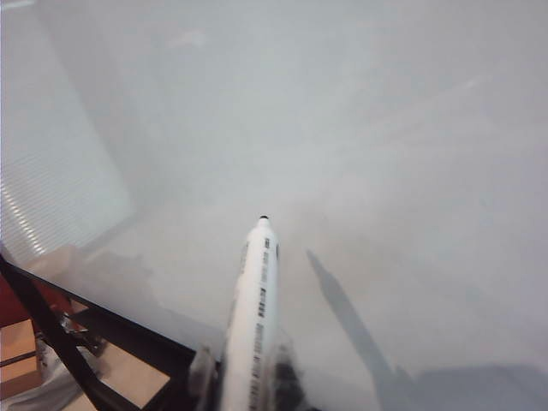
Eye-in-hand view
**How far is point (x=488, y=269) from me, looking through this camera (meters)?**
0.181 m

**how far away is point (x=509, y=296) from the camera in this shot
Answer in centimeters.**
18.1 cm

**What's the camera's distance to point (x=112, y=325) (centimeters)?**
56.8 cm

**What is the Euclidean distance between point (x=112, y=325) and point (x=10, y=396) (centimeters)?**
99.4 cm

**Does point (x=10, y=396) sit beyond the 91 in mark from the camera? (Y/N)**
N

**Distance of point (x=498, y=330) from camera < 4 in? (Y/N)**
N

